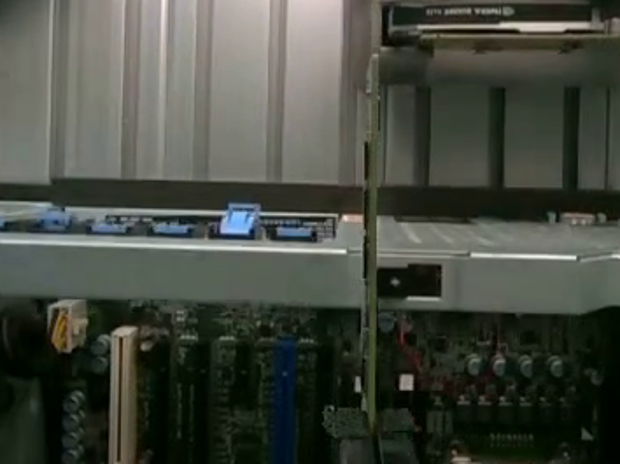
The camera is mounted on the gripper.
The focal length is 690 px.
Please report the distance between the lens and point (433, 153). Answer: 36.6 centimetres.
Please report the distance between the lens and point (151, 419). Answer: 36.8 centimetres.
Please report the distance between the lens and point (447, 261). Answer: 20.3 centimetres.
Please report the distance between the lens and point (190, 53). Answer: 36.7 centimetres.
